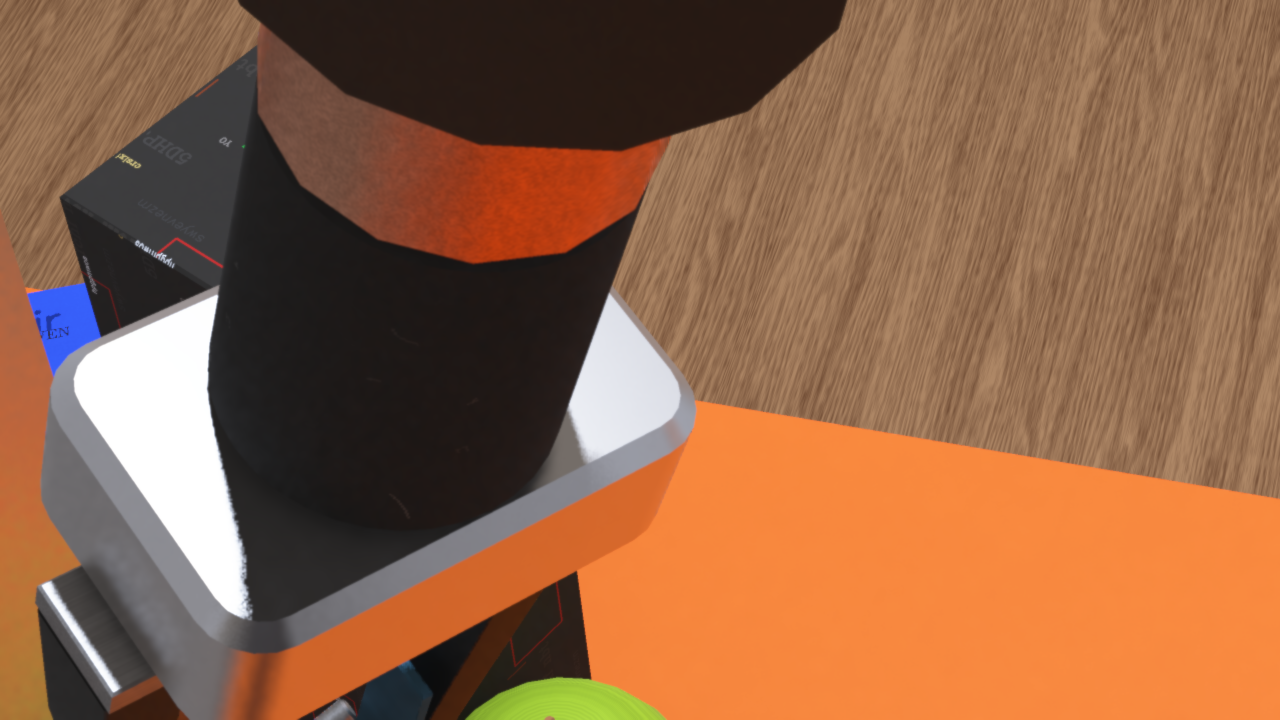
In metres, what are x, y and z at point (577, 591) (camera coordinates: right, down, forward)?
(-0.016, 0.058, 0.751)

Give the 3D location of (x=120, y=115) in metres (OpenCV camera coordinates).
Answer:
(-0.394, -0.186, 2.280)

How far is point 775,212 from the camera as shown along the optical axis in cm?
216.4

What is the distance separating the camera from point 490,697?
74.0 centimetres

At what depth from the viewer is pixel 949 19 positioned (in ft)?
7.514

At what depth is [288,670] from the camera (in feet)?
1.355

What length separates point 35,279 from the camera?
216.9 cm

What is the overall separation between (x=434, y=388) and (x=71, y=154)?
191.8 cm

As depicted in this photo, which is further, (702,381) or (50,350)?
(702,381)

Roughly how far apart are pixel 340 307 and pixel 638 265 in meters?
1.763

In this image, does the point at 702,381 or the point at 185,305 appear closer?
the point at 185,305

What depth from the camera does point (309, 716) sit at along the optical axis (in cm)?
73.7

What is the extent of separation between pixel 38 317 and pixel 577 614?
0.192 m

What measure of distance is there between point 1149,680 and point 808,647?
0.290 ft

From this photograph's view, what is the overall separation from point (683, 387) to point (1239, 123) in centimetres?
181.1

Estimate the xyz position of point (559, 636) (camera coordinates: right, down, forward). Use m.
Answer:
(-0.020, 0.069, 0.754)

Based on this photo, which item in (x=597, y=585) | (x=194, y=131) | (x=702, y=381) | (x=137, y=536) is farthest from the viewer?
(x=702, y=381)

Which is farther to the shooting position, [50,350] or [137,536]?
[50,350]

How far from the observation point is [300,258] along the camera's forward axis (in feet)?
1.228

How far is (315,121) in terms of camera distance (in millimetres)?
353

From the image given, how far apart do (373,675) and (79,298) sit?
0.435 metres

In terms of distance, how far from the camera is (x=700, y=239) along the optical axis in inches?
84.68

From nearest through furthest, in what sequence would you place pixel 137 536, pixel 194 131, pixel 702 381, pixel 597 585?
pixel 137 536 < pixel 194 131 < pixel 597 585 < pixel 702 381
